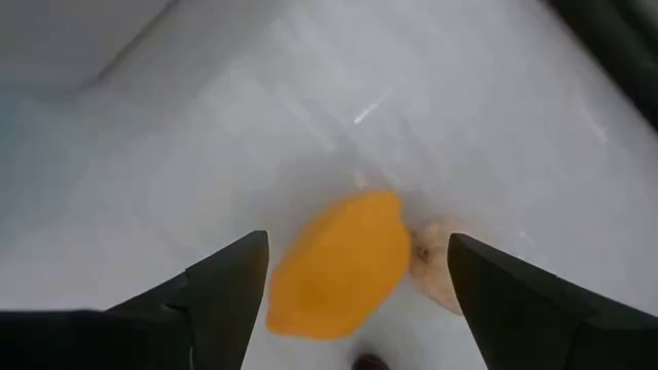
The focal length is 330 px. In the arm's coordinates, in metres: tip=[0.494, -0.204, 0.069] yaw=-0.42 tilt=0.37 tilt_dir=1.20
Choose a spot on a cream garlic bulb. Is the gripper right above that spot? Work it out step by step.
Cream garlic bulb: at (437, 269)
Where the gripper would land: (357, 235)
Error right in the image ≈ 0.037 m
Error up in the image ≈ -0.019 m
Image right, in the arm's axes = (cos(yaw), sin(yaw)) = (cos(-0.42), sin(-0.42)) = (0.913, -0.408)
Image up, in the arm's axes = (-sin(yaw), cos(yaw)) = (0.408, 0.913)
Move = error right × image right + error up × image up = 0.037 × (0.913, -0.408) + (-0.019) × (0.408, 0.913) = (0.026, -0.032) m
New position = tip + move = (0.494, -0.204) + (0.026, -0.032) = (0.520, -0.236) m
Distance to move = √(0.026² + (-0.032)²) = 0.041 m
Lined up (within 0.02 m)? 0.041 ≥ 0.02, so no
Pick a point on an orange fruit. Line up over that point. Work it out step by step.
Orange fruit: at (339, 264)
Where the gripper would land: (357, 235)
Error right in the image ≈ -0.007 m
Error up in the image ≈ -0.012 m
Image right, in the arm's axes = (cos(yaw), sin(yaw)) = (cos(-0.42), sin(-0.42)) = (0.913, -0.408)
Image up, in the arm's axes = (-sin(yaw), cos(yaw)) = (0.408, 0.913)
Move = error right × image right + error up × image up = -0.007 × (0.913, -0.408) + (-0.012) × (0.408, 0.913) = (-0.011, -0.008) m
New position = tip + move = (0.494, -0.204) + (-0.011, -0.008) = (0.483, -0.212) m
Distance to move = √((-0.011)² + (-0.008)²) = 0.014 m
Already lined up (within 0.02 m)? 0.014 < 0.02, so yes
